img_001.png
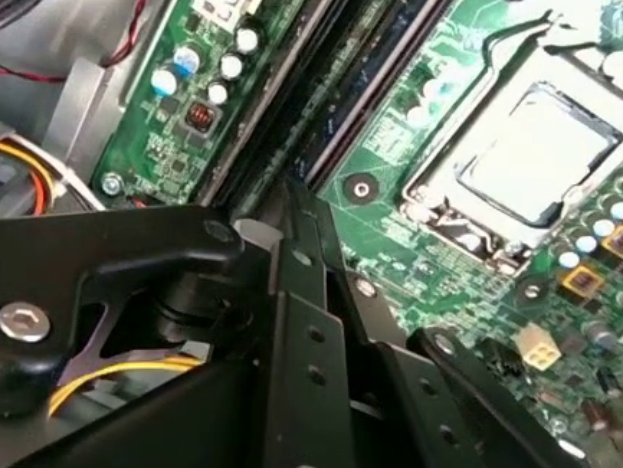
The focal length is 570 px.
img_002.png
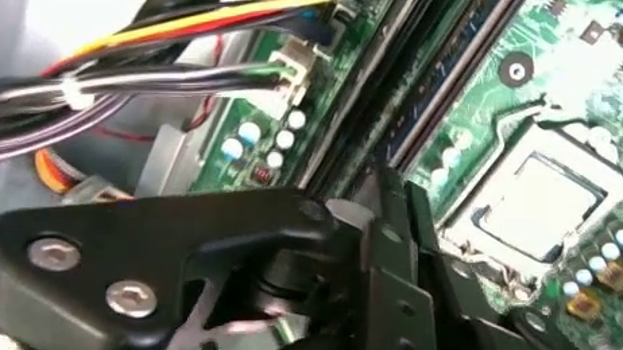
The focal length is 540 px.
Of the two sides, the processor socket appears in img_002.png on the right.
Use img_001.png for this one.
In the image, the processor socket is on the right.
